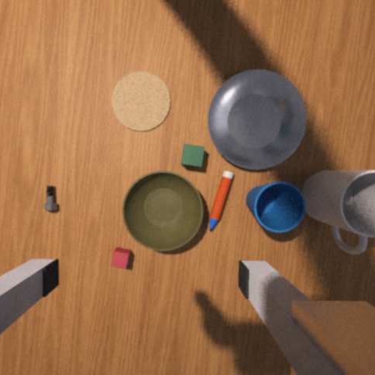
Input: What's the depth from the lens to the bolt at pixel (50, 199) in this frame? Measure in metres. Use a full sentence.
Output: Seen from the camera, the bolt at pixel (50, 199) lies at a depth of 0.441 m.
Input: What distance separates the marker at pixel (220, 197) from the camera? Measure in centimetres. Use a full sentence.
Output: Seen from the camera, the marker at pixel (220, 197) lies at a depth of 45.3 cm.
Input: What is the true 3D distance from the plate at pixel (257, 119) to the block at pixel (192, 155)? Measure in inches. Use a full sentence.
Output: The distance of the plate at pixel (257, 119) from the block at pixel (192, 155) is about 5.2 in.
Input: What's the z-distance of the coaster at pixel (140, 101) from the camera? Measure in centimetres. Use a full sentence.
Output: The estimated depth of the coaster at pixel (140, 101) from the camera is 44.9 cm.
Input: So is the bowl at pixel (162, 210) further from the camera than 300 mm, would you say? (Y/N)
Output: Y
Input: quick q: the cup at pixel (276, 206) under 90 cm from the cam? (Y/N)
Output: Y
